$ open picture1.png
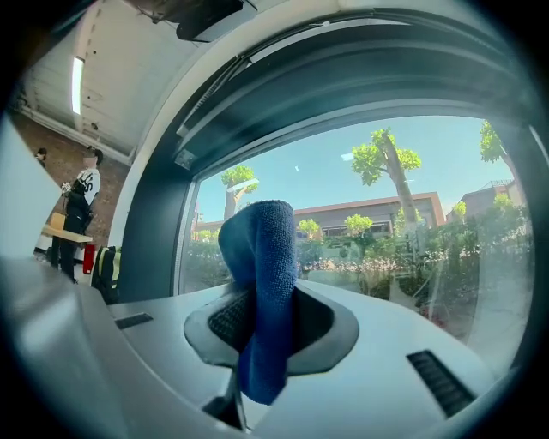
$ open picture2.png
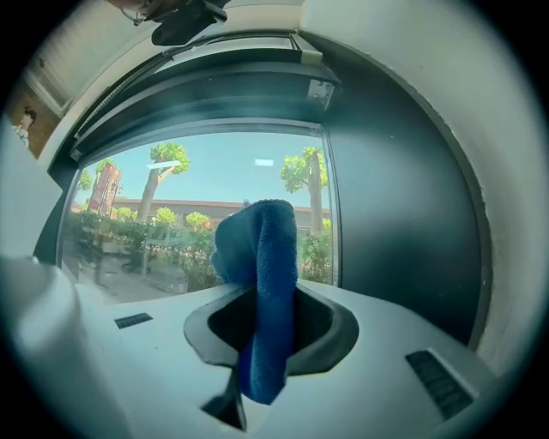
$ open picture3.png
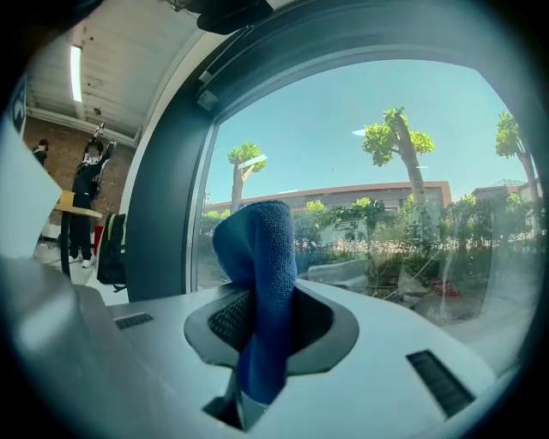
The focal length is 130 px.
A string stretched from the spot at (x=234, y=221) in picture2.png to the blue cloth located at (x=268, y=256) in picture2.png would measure 4.3 cm.
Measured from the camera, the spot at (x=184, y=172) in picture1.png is 27.9 cm away.
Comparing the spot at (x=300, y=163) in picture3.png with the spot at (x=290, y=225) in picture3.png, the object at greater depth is the spot at (x=300, y=163) in picture3.png.
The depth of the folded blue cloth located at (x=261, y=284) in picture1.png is 8.0 cm.
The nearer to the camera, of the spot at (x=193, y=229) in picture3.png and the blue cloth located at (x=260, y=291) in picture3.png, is the blue cloth located at (x=260, y=291) in picture3.png.
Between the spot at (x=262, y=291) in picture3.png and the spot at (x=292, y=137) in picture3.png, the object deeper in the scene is the spot at (x=292, y=137) in picture3.png.
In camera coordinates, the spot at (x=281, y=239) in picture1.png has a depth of 8.7 cm.
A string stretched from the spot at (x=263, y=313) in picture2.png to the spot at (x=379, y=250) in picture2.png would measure 10.5 cm.
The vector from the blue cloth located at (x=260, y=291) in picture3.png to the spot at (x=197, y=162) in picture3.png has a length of 30.1 cm.
